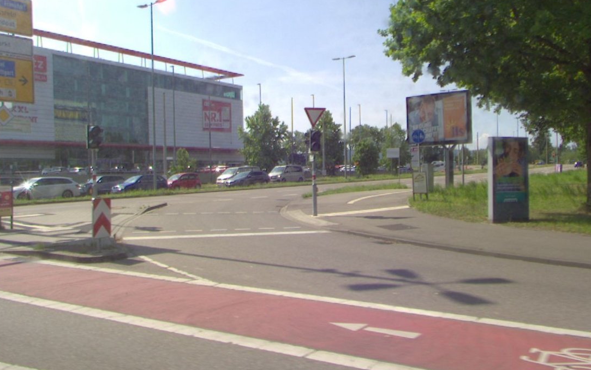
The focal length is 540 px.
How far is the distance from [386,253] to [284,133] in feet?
207

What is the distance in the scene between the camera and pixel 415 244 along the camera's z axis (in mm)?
12629

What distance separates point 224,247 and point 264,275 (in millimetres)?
3513

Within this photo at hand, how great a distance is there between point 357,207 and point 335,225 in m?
5.71

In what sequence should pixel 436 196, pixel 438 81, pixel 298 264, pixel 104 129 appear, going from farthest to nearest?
pixel 436 196 > pixel 438 81 > pixel 104 129 > pixel 298 264

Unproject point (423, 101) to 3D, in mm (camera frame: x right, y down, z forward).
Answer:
(7386, -4649, 30864)

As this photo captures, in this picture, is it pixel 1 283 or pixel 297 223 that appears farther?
pixel 297 223

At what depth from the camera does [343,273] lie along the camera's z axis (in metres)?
8.85

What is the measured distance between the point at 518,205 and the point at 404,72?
21.6ft

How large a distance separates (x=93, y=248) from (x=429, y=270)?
22.1ft

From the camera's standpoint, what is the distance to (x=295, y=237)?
46.1 ft

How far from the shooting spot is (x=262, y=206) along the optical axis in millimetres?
24934

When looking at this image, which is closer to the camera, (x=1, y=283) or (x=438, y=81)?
(x=1, y=283)

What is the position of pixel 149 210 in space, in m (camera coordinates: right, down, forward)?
(-6.04, 1.00, 22.29)

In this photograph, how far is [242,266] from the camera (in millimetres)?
9550

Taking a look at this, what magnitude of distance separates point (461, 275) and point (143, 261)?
18.8 ft

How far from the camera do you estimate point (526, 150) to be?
15.9 metres

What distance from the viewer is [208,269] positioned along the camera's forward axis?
30.1 feet

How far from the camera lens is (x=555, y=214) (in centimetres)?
1724

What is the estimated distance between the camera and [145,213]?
21.2 metres

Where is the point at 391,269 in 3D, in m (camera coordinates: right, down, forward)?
(1.68, 1.41, 9.33)

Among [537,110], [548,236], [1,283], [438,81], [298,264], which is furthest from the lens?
[438,81]

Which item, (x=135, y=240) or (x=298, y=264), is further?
(x=135, y=240)
